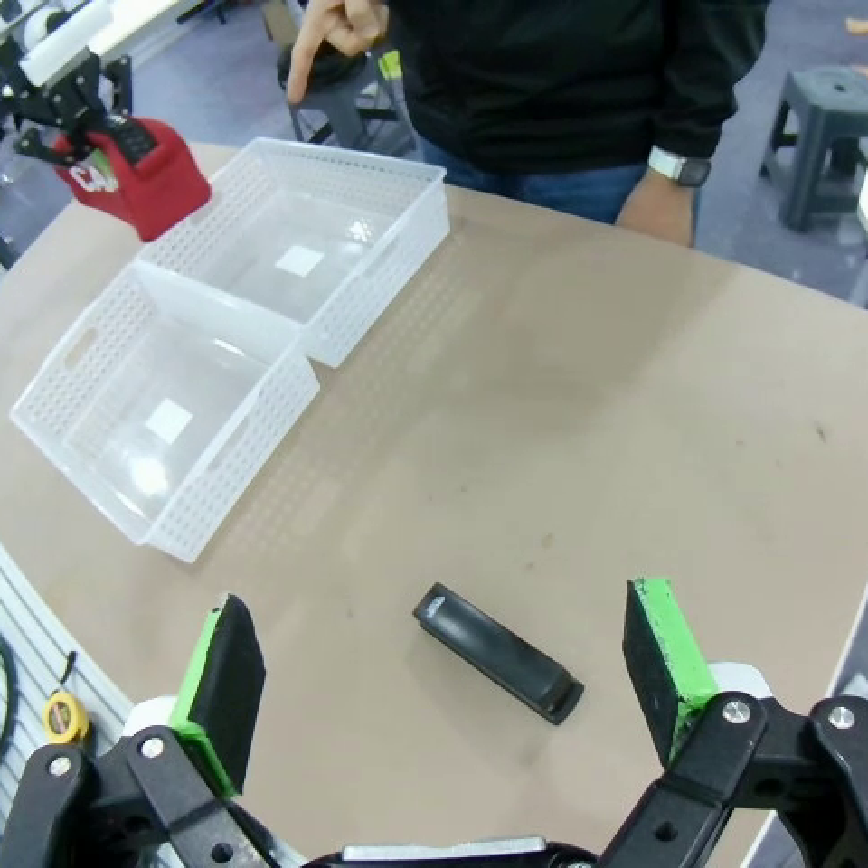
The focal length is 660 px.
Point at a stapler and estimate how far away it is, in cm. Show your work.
Pixel: (496, 655)
Edges: (423, 599), (574, 707)
Apparent size = sqrt((574 - 423)**2 + (707 - 599)**2) = 186 px
Real size ~ 11.9 cm
Depth = focal length * real size / apparent size = 660 * 11.9 / 186 = 42.2 cm
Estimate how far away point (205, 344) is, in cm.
61.8
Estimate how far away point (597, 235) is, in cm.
60.0
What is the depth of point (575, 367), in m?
0.53
